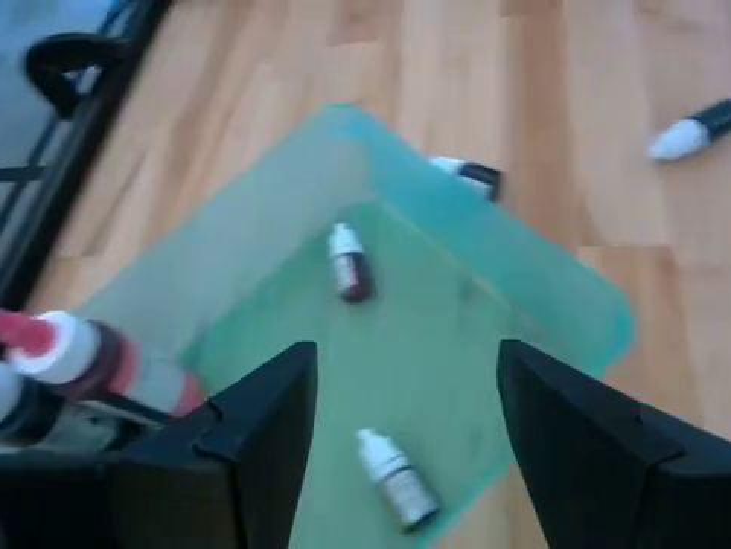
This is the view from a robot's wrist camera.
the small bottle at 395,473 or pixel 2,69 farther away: Pixel 2,69
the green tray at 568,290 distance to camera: 20 centimeters
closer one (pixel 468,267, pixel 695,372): Pixel 695,372
